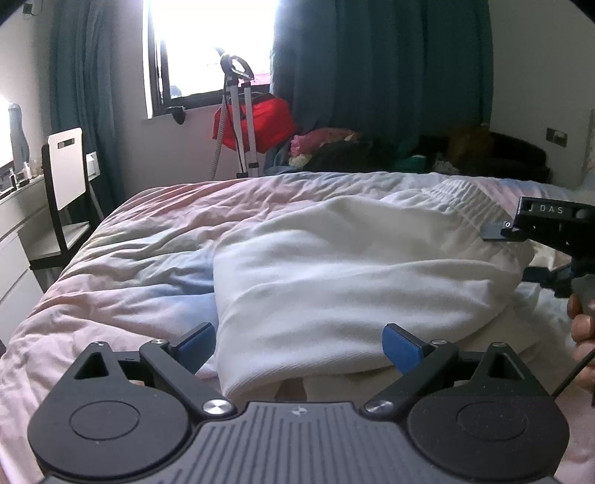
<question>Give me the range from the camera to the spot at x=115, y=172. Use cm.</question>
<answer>146.7 cm.</answer>
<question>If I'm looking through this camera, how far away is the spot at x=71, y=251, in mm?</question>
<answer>1022 mm.</answer>
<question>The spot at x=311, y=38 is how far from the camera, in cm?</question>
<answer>121.0 cm.</answer>
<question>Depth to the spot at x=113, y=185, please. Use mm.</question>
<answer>1505 mm.</answer>
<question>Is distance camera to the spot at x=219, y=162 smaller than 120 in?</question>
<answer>Yes.</answer>
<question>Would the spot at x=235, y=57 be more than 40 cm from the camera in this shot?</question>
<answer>Yes.</answer>
